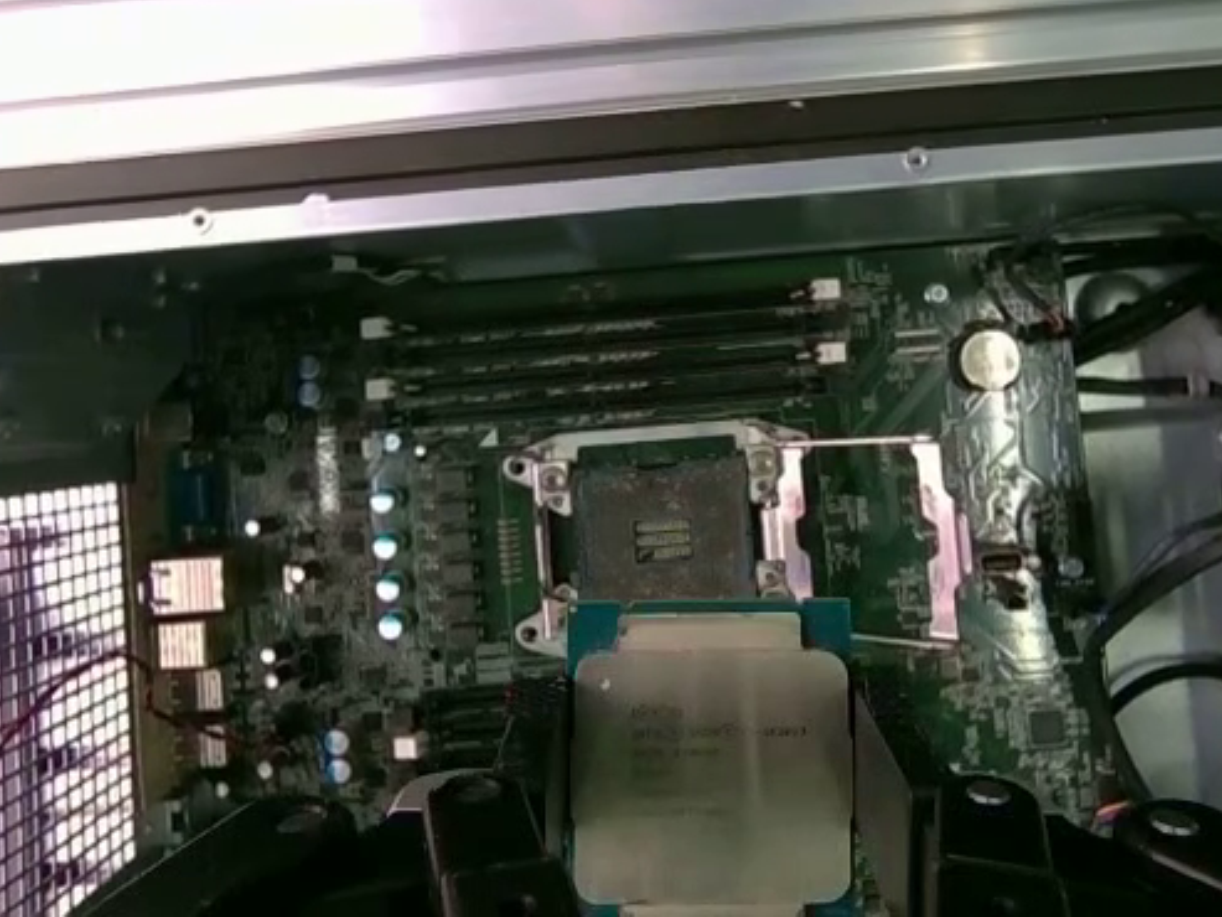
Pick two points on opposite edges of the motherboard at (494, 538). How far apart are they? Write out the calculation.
True size ≈ 30.2 cm
Edge pixels: (165, 543), (1090, 531)
Apparent size = sqrt((1090 - 165)^2 + (543 - 531)^2) = 925 px
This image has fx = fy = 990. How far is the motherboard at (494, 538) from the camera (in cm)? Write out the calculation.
Depth = focal length * true size / apparent size = 990 * 30.2 / 925 = 32.3 cm
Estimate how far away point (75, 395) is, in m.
0.25
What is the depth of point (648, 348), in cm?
33.1
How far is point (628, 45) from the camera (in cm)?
35.8
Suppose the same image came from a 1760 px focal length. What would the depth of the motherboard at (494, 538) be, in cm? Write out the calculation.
Depth = focal length * true size / apparent size = 1760 * 30.2 / 925 = 57.5 cm
